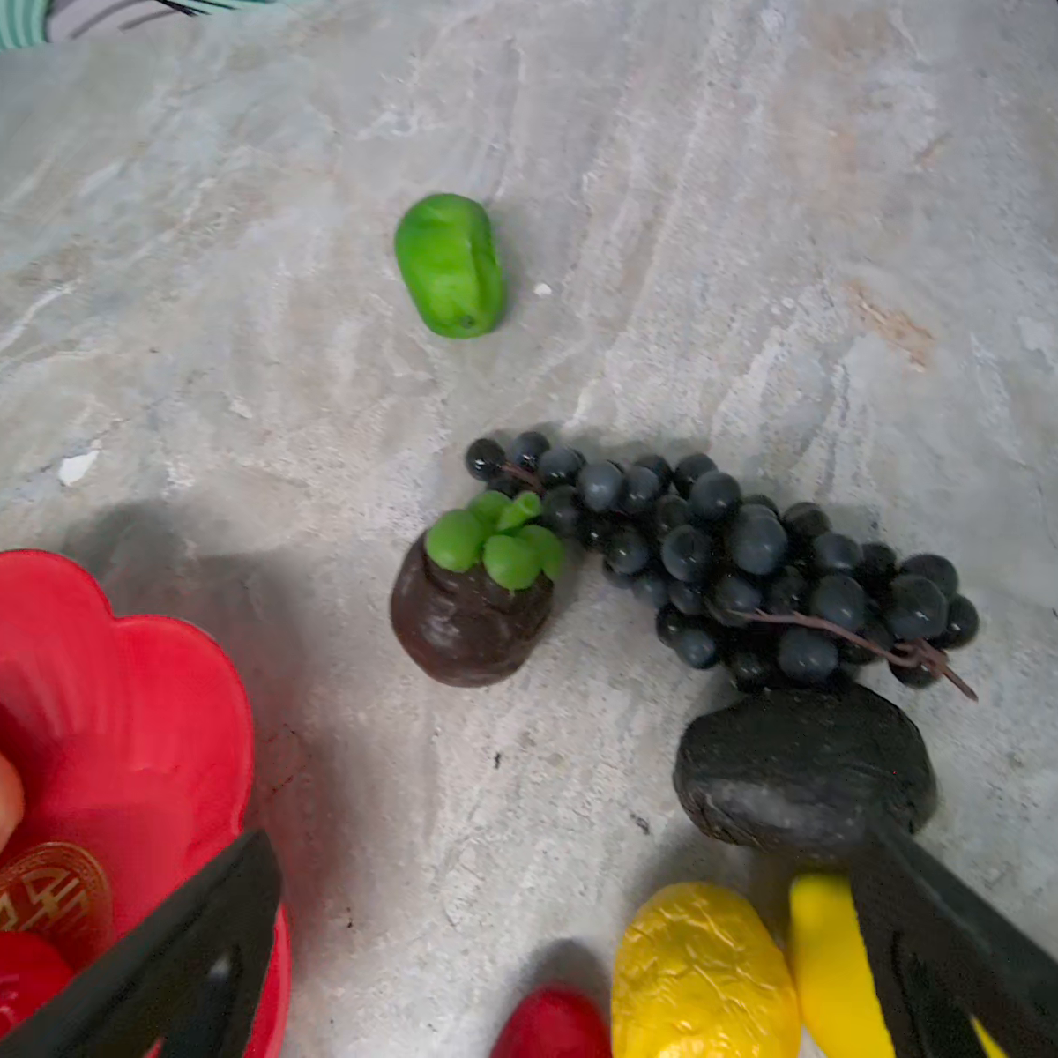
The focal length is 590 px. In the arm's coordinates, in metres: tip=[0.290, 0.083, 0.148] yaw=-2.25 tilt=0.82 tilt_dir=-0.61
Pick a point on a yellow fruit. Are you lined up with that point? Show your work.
Yellow fruit: pixel (702, 986)
Where the gripper would land if it went straight down: (587, 797)
Error right in the image: about 0.032 m
Error up in the image: about -0.043 m
Image right, in the arm's axes = (cos(yaw), sin(yaw)) = (cos(-2.25), sin(-2.25)) = (-0.628, -0.778)
Image up, in the arm's axes = (-sin(yaw), cos(yaw)) = (0.778, -0.628)
Move = error right * image right + error up * image up = 0.032 * (-0.628, -0.778) + (-0.043) * (0.778, -0.628) = (-0.054, 0.002) m
New position = tip + move = (0.290, 0.083) + (-0.054, 0.002) = (0.236, 0.085) m
Length of the move = sqrt((-0.054)^2 + 0.002^2) = 0.054 m
Lined up (within 0.02 m)? 0.054 >= 0.02, so no
